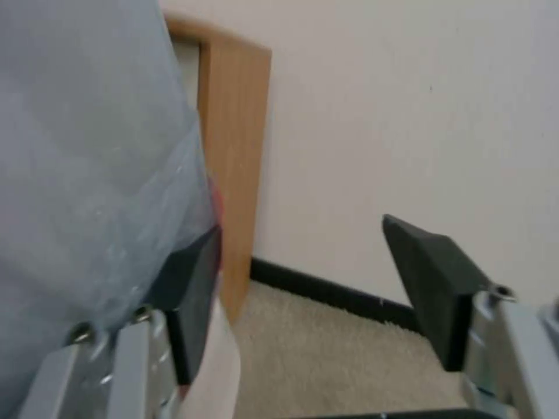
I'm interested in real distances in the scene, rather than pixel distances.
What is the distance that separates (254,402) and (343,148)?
1.507ft

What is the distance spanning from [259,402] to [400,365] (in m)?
0.362

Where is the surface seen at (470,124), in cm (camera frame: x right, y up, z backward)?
(42.3, 14.5, -62.2)

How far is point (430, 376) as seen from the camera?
0.679 metres

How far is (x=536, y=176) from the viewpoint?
63.0cm

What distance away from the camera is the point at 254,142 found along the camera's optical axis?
1.915 feet

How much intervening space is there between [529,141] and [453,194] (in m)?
0.168

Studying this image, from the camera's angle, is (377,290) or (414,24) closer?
(414,24)

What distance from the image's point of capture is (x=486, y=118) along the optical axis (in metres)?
0.615

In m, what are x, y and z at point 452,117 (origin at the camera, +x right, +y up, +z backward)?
(0.384, 0.156, -0.625)

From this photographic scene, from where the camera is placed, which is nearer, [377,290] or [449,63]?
[449,63]

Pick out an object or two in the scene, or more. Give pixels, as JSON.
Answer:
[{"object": "bag", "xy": [87, 146]}]

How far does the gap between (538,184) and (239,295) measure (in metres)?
0.712

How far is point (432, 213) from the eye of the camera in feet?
2.263

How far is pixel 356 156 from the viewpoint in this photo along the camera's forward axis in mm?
681

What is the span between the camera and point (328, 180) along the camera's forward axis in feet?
2.324

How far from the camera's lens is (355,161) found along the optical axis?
0.685 m
